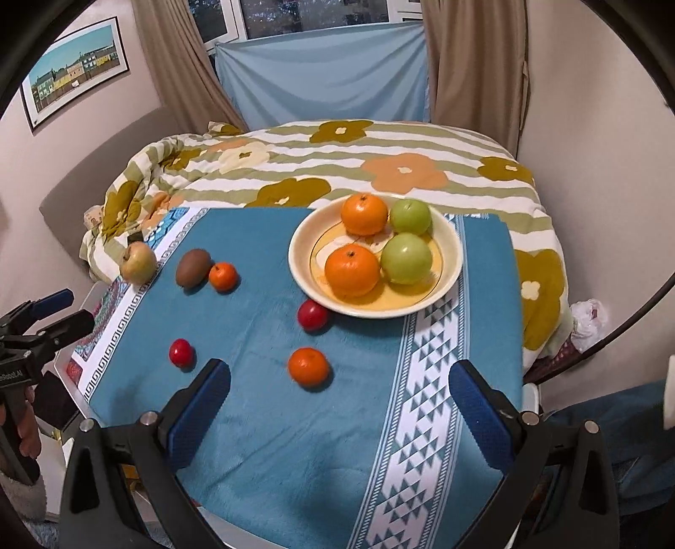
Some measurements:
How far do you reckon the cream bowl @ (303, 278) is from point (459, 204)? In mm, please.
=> Roughly 577 millimetres.
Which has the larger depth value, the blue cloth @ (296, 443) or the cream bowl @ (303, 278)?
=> I think the cream bowl.
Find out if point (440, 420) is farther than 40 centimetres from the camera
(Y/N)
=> N
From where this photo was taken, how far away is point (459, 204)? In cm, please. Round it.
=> It's roughly 65 centimetres from the lens.
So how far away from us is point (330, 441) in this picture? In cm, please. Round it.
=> Roughly 20 centimetres.
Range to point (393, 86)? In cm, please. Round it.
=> 111 centimetres, roughly.
